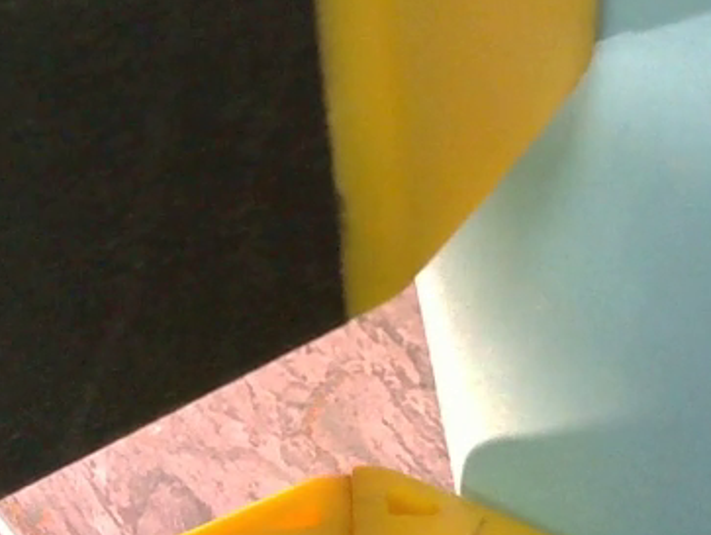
Can you tell how far the spot at pixel <621, 183> is from the camera? Answer in millimetres.

Somewhere near 81 mm.

Which is the more faraway one, the spot at pixel <441, 118> or the spot at pixel <130, 512>?

The spot at pixel <130, 512> sits farther back.

Compute the depth of the spot at pixel <467, 437> in camera coordinates. Answer in millimetres.

106 mm from the camera.

What's the distance to the spot at pixel <94, 8> from the camera position? Answer in millimetres.

It's about 44 mm away.

What's the distance from my viewpoint to the spot at pixel <653, 471>? Answer in millimetres.

90 mm from the camera.

From the camera, how far is the spot at pixel <457, 383>? Answer in millimetres.

It's roughly 104 mm from the lens.

What's the 3D distance the spot at pixel <457, 383> to the spot at pixel <441, 118>? Answer in millimetres.

56 mm

